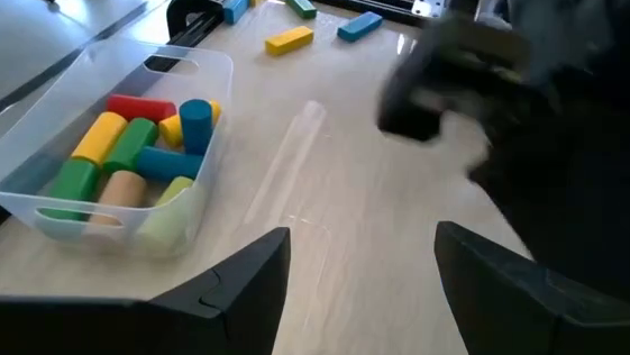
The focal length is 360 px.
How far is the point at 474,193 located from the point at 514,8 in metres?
0.249

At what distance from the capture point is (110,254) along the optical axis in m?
0.297

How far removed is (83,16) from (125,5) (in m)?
0.266

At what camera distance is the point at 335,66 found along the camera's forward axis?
51.4cm

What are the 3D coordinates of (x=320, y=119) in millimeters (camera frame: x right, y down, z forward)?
(7, -69, 437)

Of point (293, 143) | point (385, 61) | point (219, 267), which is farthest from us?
point (385, 61)

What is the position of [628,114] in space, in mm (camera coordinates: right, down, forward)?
(95, -19, 109)

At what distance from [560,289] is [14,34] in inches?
104.63

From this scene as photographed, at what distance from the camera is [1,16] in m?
2.062

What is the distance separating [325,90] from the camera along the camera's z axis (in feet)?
1.560

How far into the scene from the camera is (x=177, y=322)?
1.67 inches

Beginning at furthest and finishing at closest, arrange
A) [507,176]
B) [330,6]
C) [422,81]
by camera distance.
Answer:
1. [330,6]
2. [507,176]
3. [422,81]

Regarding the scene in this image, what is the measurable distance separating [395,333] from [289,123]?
0.253 meters

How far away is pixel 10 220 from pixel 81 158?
7.6cm

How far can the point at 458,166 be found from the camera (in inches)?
16.13

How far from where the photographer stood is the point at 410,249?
0.331 meters

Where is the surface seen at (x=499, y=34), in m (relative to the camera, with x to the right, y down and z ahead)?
(0.057, -0.044, 0.111)

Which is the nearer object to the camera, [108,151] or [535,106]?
[535,106]

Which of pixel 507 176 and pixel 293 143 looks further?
pixel 293 143

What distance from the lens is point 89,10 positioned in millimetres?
2226

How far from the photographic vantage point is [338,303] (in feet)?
0.955

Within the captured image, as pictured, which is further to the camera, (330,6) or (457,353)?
(330,6)

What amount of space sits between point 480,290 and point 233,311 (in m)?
0.054
